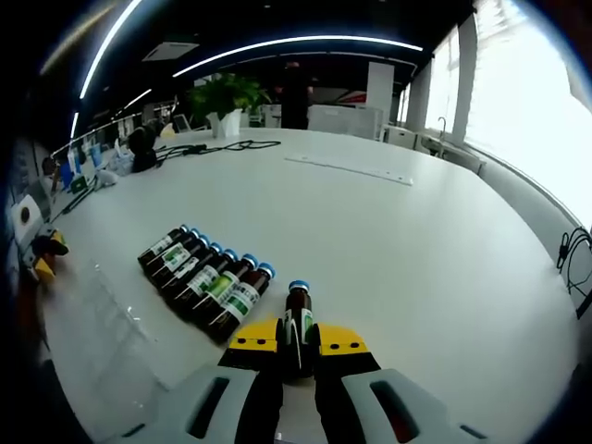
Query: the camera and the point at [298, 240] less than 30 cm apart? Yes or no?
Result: Yes.
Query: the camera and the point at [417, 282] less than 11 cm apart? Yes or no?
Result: No.
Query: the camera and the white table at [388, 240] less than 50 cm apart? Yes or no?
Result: Yes.
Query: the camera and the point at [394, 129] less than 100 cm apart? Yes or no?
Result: No.
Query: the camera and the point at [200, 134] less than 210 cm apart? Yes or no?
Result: Yes.
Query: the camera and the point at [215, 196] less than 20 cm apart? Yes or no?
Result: No.
